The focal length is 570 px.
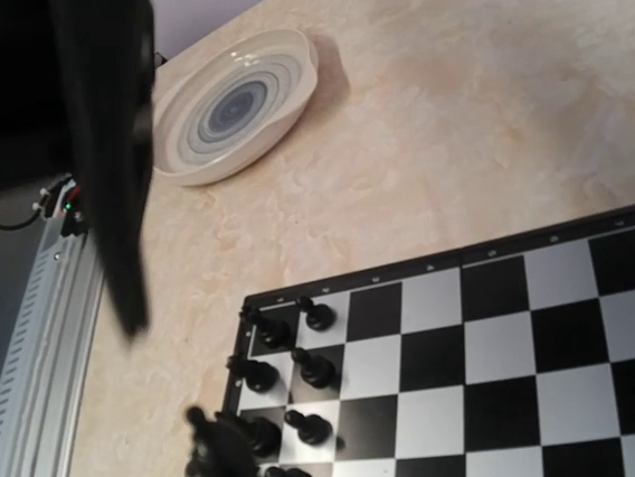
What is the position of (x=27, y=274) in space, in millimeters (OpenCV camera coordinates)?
(-319, 40, 583)

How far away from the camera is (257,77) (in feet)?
1.77

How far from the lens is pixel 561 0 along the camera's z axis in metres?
0.39

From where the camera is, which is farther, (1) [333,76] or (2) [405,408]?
(1) [333,76]

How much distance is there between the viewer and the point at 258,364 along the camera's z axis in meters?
0.30

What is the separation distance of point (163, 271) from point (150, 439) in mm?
145

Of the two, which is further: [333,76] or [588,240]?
[333,76]

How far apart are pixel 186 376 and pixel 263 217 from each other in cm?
12.9

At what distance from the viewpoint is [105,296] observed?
0.48 metres

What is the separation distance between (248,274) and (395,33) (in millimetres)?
246

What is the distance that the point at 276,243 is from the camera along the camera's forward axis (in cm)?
39.7

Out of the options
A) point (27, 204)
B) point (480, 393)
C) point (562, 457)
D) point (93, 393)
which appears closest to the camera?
point (562, 457)

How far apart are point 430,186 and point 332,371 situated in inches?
5.27

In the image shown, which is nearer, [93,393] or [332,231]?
[332,231]

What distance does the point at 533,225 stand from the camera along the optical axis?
0.29 metres

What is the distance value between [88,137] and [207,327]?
301 millimetres

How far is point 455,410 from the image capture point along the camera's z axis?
0.24 meters

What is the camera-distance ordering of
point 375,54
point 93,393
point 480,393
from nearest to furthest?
point 480,393
point 93,393
point 375,54

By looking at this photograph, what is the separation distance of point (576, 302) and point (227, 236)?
0.27 meters

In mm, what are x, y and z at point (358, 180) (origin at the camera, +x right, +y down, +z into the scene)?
(28, -39, 390)

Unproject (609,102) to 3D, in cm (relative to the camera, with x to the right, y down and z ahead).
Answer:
(17.3, -8.0, 31.3)

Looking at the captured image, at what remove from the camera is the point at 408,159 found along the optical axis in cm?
37.5

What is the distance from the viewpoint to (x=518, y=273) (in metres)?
0.27
